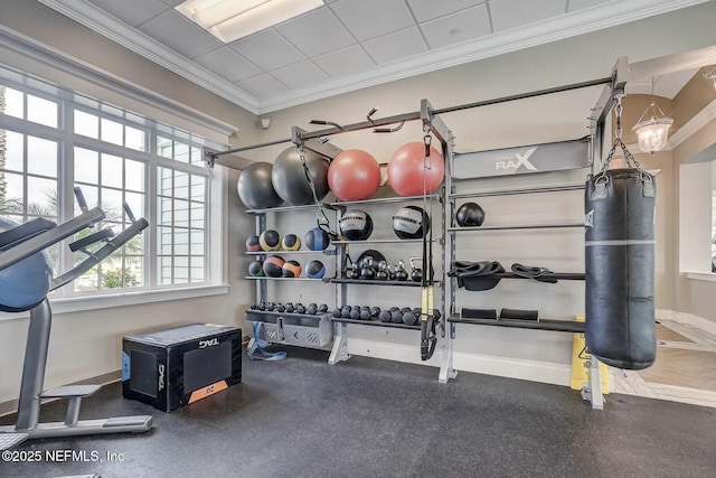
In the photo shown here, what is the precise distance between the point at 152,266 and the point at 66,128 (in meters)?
1.44

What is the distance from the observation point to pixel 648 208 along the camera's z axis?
5.43ft

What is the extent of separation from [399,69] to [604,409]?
3618mm

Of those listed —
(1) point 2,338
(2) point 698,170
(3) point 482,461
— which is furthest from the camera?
(2) point 698,170

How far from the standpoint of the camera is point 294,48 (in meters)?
3.42

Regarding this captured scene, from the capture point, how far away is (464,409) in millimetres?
2523

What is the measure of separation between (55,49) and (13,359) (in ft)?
7.76

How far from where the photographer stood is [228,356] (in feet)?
9.68

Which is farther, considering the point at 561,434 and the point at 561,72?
the point at 561,72

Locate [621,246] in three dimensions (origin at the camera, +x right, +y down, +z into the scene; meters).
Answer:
(1.30, 0.04, 1.66)

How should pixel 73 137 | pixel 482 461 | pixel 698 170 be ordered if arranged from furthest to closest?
pixel 698 170 → pixel 73 137 → pixel 482 461

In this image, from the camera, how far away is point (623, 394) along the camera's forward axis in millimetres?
2785

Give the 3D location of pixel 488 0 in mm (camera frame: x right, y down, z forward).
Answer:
(1073, -1962, 2766)

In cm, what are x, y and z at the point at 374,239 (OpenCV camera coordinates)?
(18, 0, 381)

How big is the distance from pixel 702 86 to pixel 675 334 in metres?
3.58

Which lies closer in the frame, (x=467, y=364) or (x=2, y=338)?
(x=2, y=338)

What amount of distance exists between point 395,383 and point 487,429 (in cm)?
96

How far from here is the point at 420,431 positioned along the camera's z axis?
221 centimetres

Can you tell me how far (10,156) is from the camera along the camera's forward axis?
261 cm

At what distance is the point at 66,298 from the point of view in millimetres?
2729

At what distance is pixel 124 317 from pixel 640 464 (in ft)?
13.1

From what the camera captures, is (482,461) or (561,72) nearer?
(482,461)

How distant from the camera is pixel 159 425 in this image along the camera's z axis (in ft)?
7.49
